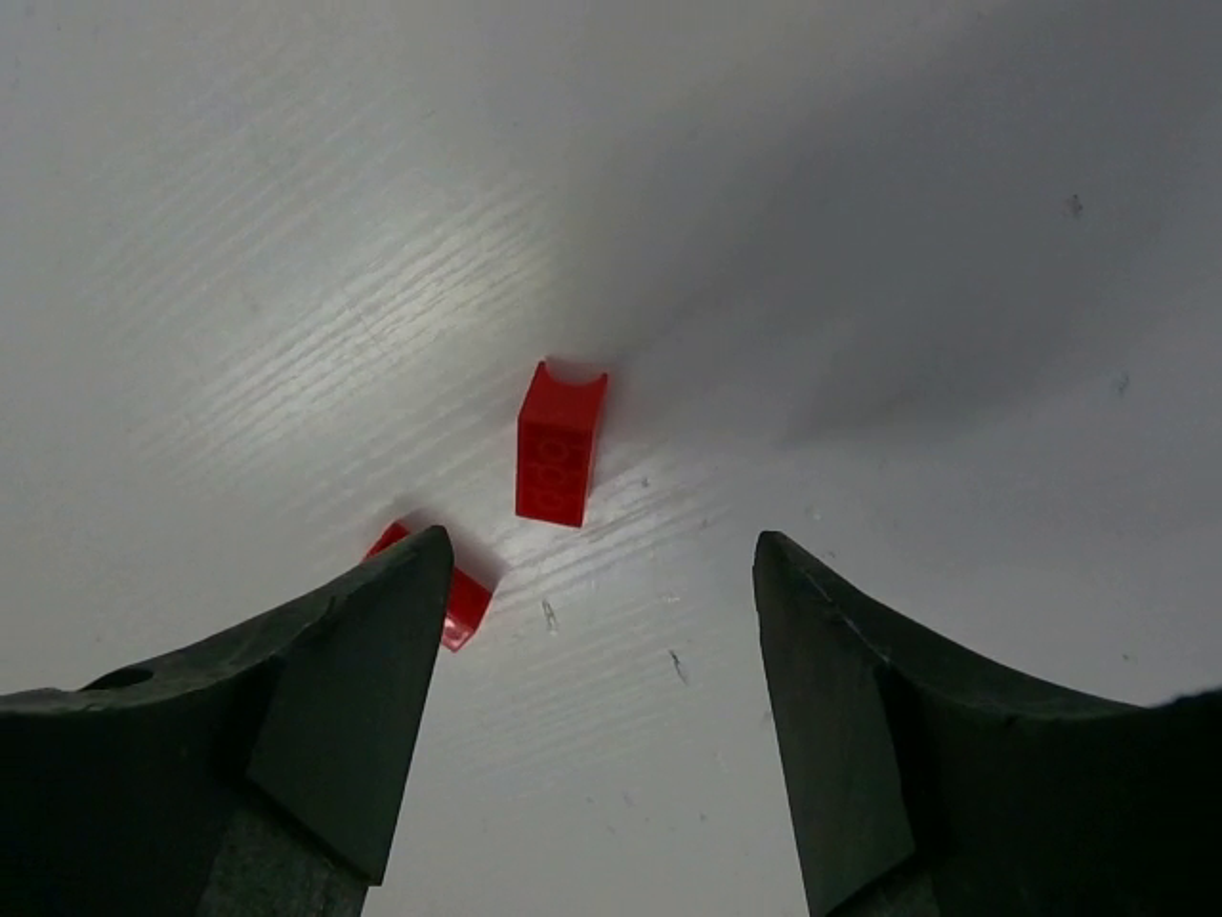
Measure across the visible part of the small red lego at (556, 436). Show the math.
True size ≈ 3.1 cm
Edges: (541, 519), (566, 385)
Size in pixels = √((566 - 541)² + (519 - 385)²) = 136 px
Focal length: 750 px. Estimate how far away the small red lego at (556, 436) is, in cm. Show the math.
Depth = focal length · true size / size in pixels = 750 · 3.1 / 136 = 17.1 cm
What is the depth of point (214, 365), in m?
0.172
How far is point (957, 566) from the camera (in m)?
0.177
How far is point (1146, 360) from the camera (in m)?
0.154
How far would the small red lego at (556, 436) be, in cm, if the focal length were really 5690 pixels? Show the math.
Depth = focal length · true size / size in pixels = 5690 · 3.1 / 136 = 129.7 cm
